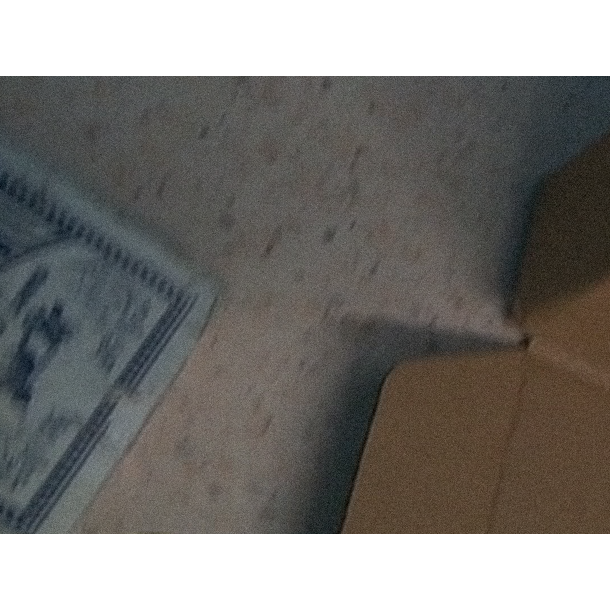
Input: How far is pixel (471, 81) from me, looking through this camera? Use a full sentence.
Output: From where the picture was taken, pixel (471, 81) is about 0.246 m away.
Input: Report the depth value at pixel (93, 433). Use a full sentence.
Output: Along the camera's viewing axis, pixel (93, 433) is 0.178 m out.
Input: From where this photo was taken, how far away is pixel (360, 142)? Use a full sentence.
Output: Looking through the camera, pixel (360, 142) is about 0.230 m away.
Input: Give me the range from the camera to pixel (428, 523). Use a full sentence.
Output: The z-distance from the camera to pixel (428, 523) is 0.217 m.
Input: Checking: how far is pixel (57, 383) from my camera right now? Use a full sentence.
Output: Pixel (57, 383) is at a depth of 0.178 m.
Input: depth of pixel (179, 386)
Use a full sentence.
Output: The distance between the camera and pixel (179, 386) comes out to 0.204 m.
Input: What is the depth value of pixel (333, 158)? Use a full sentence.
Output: The camera sees pixel (333, 158) at a depth of 0.227 m.
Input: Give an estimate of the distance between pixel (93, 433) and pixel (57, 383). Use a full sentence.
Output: Measured in 3D, the distance from pixel (93, 433) to pixel (57, 383) is 0.012 m.
